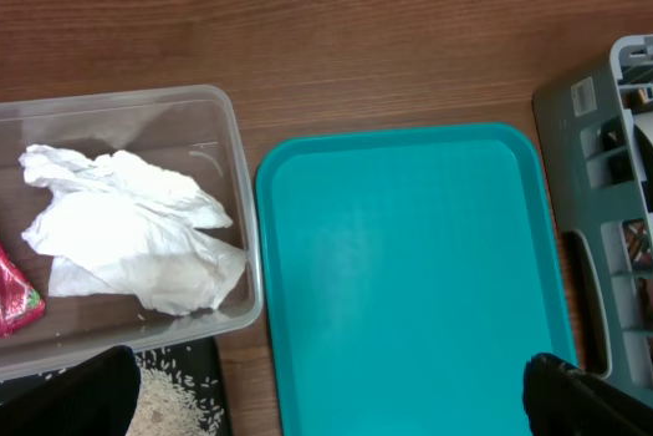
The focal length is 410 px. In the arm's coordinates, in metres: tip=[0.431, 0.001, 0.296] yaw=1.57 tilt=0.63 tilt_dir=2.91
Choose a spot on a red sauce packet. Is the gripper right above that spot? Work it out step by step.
Red sauce packet: at (13, 303)
Spot straight below the gripper: (279, 307)
Offset right in the image ≈ -0.221 m
Offset up in the image ≈ 0.003 m
Image right, in the arm's axes = (cos(yaw), sin(yaw)) = (cos(1.57), sin(1.57)) = (0.001, 1.000)
Image up, in the arm's axes = (-sin(yaw), cos(yaw)) = (-1.000, 0.001)
Move = offset right × image right + offset up × image up = -0.221 × (0.001, 1.000) + 0.003 × (-1.000, 0.001) = (-0.003, -0.221) m
Target = tip + move = (0.431, 0.001) + (-0.003, -0.221) = (0.428, -0.220) m
Length of the move = √((-0.003)² + (-0.221)²) = 0.221 m
Lined up (within 0.02 m)? 0.221 ≥ 0.02, so no
